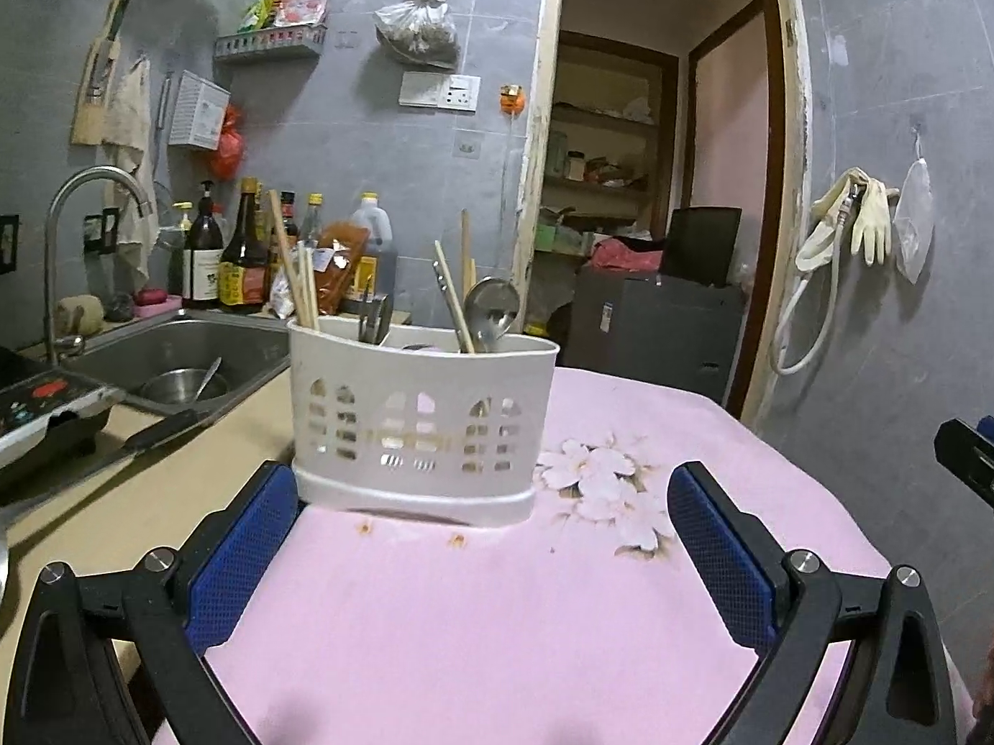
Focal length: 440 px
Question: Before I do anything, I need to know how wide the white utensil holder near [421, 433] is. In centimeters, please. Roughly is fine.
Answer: 18 cm

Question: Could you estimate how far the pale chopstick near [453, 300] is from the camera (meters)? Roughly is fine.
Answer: 0.32 m

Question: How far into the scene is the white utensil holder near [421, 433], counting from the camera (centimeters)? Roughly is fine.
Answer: 28 cm

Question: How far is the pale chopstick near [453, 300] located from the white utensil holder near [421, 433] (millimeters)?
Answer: 97 mm

